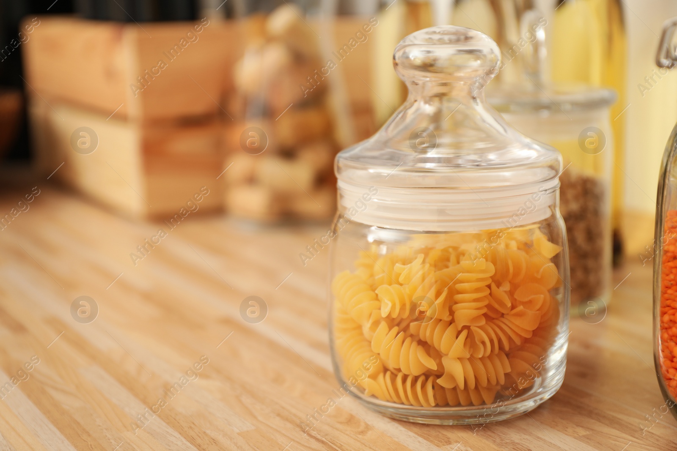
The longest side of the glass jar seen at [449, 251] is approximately 16.7 centimetres.
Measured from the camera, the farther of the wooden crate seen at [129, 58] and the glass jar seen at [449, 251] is the wooden crate.
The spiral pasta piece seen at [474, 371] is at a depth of 46.8 centimetres.
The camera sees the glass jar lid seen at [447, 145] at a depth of 48.3 centimetres.
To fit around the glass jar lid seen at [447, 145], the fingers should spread 9.1 centimetres.
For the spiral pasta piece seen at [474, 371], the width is 1.2 centimetres.
